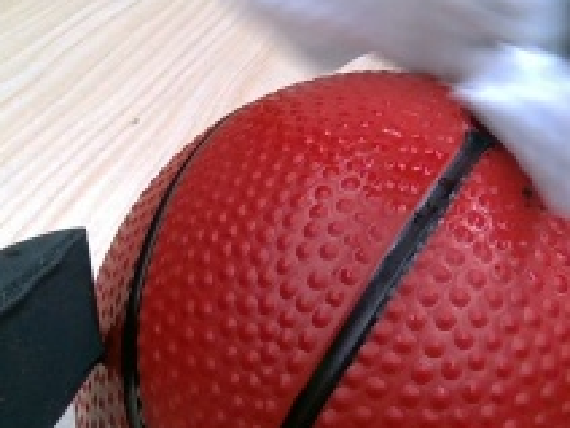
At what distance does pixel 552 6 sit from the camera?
0.297ft

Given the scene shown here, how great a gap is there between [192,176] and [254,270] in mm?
22

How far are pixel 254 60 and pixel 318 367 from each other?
0.279 m

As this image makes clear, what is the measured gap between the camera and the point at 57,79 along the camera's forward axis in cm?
29.7

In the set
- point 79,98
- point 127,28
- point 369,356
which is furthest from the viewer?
point 127,28

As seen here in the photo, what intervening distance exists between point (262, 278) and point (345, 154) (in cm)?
2.1

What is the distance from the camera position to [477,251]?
0.074 meters

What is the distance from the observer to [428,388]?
68mm

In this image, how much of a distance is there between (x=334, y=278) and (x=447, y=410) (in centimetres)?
2.1

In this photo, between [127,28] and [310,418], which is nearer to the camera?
[310,418]

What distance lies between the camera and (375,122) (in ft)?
0.281

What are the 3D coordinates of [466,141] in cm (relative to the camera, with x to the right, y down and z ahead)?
(2.6, -1.0, 8.2)

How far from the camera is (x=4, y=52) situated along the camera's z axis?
309 millimetres

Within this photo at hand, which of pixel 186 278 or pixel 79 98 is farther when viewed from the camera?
pixel 79 98

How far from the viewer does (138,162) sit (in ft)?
0.857

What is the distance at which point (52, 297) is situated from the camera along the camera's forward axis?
0.254 ft

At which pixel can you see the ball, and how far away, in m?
(383, 332), 0.070 m

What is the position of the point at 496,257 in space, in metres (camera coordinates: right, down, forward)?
(0.028, 0.006, 0.074)
